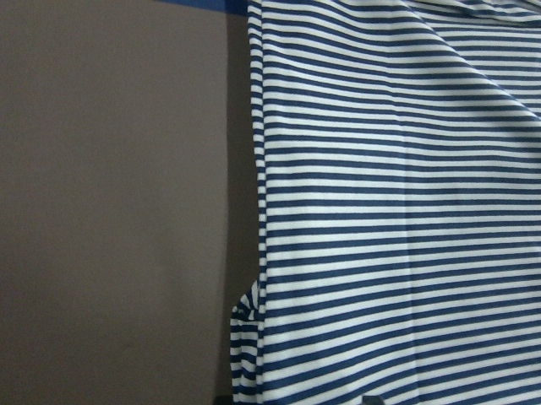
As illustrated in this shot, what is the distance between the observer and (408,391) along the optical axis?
193 mm

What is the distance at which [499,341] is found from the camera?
0.705ft

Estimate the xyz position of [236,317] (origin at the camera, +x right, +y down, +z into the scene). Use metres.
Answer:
(-0.016, 0.051, 0.178)

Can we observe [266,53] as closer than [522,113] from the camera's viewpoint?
Yes

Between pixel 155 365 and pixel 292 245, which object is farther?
pixel 292 245

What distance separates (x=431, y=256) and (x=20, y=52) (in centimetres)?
22.8

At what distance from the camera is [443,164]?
0.23m

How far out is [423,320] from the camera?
0.21m

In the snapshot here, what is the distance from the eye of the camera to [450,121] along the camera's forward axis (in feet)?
0.78

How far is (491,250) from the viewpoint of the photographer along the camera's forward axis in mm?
227

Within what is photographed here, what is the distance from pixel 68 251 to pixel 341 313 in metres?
0.12

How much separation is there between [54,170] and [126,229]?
40mm

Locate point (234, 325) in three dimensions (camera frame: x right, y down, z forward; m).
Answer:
(-0.016, 0.054, 0.177)

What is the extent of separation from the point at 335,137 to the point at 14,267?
0.16 m

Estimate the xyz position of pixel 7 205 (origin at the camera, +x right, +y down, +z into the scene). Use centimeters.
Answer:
(-10.9, 0.0, 16.2)

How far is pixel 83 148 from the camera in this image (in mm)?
177

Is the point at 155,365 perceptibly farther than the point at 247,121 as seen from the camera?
No

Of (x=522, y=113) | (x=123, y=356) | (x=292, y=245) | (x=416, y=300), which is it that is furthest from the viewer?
(x=522, y=113)

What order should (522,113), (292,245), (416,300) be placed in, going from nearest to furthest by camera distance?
1. (292,245)
2. (416,300)
3. (522,113)

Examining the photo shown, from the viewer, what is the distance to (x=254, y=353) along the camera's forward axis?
0.17 m

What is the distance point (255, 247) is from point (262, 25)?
0.12 metres

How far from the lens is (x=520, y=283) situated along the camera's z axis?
0.23 metres

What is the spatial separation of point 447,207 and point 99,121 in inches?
7.49
